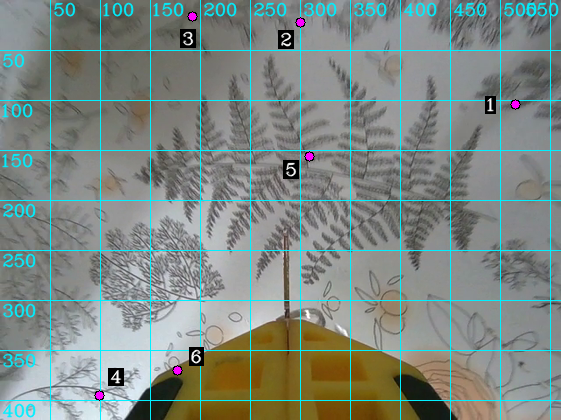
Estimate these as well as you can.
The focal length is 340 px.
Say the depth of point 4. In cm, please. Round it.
Point 4 sits about 17cm away.
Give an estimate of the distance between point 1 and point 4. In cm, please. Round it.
Around 23cm, point to point.
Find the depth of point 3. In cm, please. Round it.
Maybe 17cm.
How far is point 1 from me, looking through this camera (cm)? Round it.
Somewhere near 13cm.
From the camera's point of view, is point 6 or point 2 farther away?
The more distant is point 2.
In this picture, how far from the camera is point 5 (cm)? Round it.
About 15cm from the camera.
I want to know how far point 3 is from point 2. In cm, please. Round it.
I'd say 6cm.
